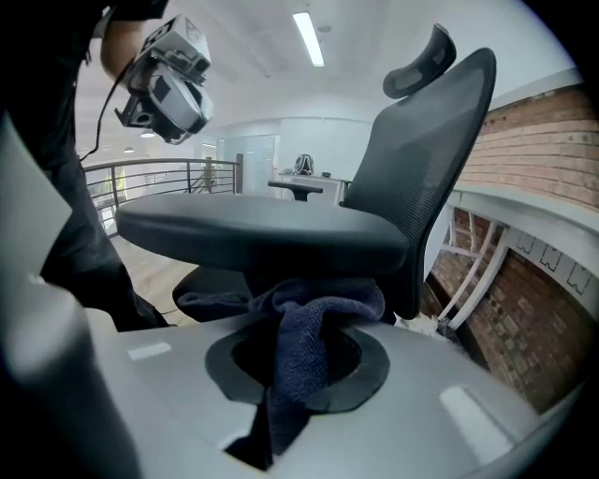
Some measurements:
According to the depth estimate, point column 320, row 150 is 280 cm from the camera.
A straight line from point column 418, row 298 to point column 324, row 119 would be 363 cm long.
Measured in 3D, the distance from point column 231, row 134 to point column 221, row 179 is 141 cm.
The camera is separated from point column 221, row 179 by 338 cm.
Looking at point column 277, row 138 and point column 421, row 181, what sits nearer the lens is point column 421, row 181.
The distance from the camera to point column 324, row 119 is 252 cm.
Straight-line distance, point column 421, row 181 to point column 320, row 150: 324 cm.
